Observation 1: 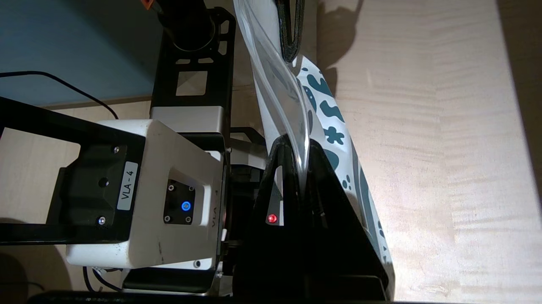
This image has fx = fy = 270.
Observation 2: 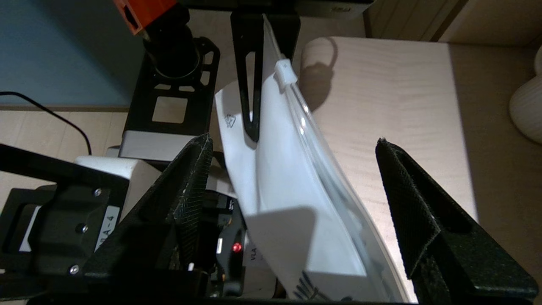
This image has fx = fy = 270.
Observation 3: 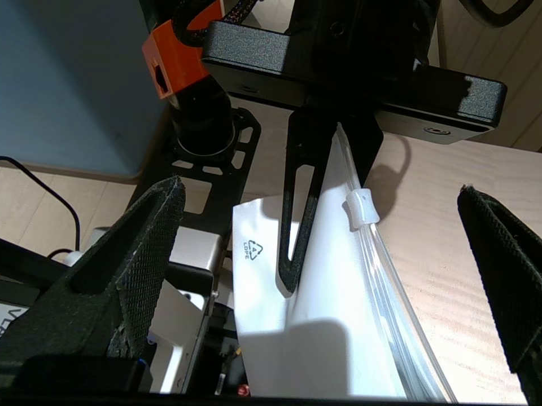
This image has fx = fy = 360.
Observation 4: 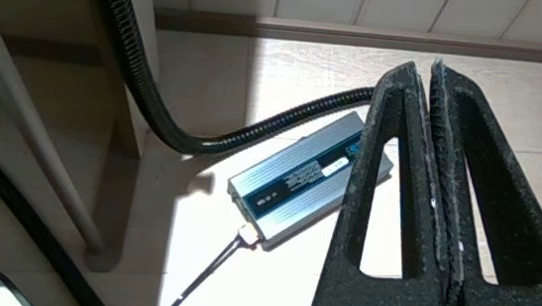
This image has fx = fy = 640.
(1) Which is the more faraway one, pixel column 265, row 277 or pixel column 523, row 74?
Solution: Pixel column 523, row 74
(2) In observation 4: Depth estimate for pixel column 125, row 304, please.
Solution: Roughly 87.1 centimetres
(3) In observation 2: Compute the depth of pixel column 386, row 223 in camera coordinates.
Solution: Roughly 30.7 centimetres
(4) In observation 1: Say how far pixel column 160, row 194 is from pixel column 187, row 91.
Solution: Roughly 30.3 centimetres
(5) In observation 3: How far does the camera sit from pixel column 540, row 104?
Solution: Roughly 78.7 centimetres
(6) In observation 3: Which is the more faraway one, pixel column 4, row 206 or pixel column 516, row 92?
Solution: Pixel column 4, row 206
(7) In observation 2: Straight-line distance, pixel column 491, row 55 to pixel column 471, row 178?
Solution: Roughly 19.3 centimetres
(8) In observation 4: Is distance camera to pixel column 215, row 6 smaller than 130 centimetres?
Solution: Yes
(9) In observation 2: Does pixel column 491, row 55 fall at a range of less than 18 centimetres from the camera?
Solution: No
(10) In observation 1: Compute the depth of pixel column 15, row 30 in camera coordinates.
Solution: Roughly 83.8 centimetres
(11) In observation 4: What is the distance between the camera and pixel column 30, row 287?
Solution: Roughly 88.7 centimetres
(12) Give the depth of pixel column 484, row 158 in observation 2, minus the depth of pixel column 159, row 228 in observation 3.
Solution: 23.7 centimetres
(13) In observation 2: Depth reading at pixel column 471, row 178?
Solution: Roughly 32.4 centimetres
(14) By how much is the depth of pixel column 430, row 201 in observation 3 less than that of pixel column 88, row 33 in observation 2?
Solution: 48.2 centimetres
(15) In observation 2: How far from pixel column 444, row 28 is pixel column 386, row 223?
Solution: Roughly 28.2 centimetres
